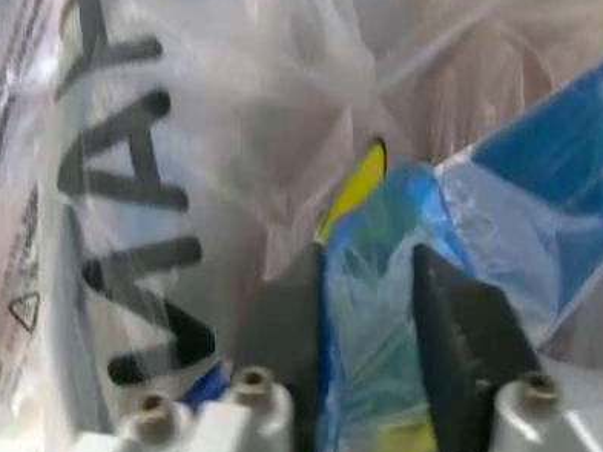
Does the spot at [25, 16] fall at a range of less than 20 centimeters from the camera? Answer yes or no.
No.
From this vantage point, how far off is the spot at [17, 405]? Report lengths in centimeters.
30.2 centimeters.
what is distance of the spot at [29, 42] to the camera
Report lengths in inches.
12.4 inches.
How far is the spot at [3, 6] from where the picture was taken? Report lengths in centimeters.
30.3 centimeters.
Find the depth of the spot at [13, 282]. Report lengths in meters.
0.306 meters.
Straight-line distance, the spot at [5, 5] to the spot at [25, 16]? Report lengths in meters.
0.011 meters.
